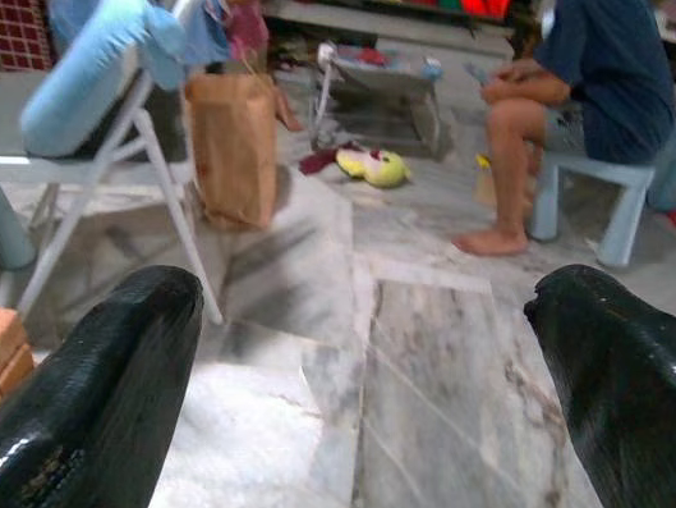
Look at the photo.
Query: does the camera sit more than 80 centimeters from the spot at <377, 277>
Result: Yes.
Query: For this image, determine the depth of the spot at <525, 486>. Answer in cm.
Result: 92.7 centimeters.
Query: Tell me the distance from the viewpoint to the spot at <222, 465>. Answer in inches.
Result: 34.3 inches.
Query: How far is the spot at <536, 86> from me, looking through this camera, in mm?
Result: 1338 millimeters.
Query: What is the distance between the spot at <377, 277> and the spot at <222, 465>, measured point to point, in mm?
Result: 602 millimeters.
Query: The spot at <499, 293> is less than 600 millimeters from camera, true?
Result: No.
